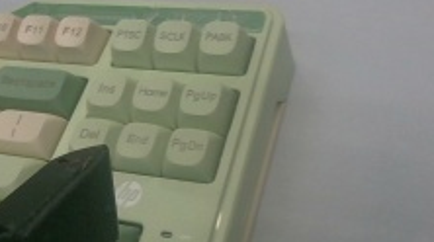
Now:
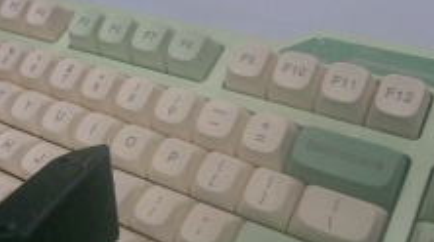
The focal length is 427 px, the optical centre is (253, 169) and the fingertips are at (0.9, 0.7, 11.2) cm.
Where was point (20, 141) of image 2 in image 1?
out of view
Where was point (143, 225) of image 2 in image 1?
out of view
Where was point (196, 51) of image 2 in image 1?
out of view
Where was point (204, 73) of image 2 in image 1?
out of view
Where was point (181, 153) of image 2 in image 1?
out of view
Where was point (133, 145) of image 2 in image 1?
out of view
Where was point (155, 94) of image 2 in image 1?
out of view
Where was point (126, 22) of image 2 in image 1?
out of view
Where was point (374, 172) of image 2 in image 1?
[48, 90]
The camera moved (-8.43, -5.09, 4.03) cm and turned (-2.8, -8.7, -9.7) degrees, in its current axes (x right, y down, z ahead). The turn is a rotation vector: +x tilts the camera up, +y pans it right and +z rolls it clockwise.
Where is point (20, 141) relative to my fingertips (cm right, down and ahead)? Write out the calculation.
In image 1: out of view, so can't triangulate
Depth ≈ 17.1 cm
Right of the camera = (x − centre x) × depth / focal length = (20 − 253) × 17.1 / 427 = -9.3 cm
Down from the camera = (y − centre y) × depth / focal length = (141 − 169) × 17.1 / 427 = -1.1 cm
Offset = (right, down, depth) − fingertips = (-9.3, -1.1, 17.1) − (0.9, 0.7, 11.2) = (-10.2, -1.8, 5.9) cm
Between the fingers? no
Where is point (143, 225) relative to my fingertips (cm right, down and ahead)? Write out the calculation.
In image 1: out of view, so can't triangulate
Depth ≈ 14.2 cm
Right of the camera = (x − centre x) × depth / focal length = (143 − 253) × 14.2 / 427 = -3.7 cm
Down from the camera = (y − centre y) × depth / focal length = (225 − 169) × 14.2 / 427 = 1.9 cm
Offset = (right, down, depth) − fingertips = (-3.7, 1.9, 14.2) − (0.9, 0.7, 11.2) = (-4.6, 1.2, 3.0) cm
Between the fingers? no
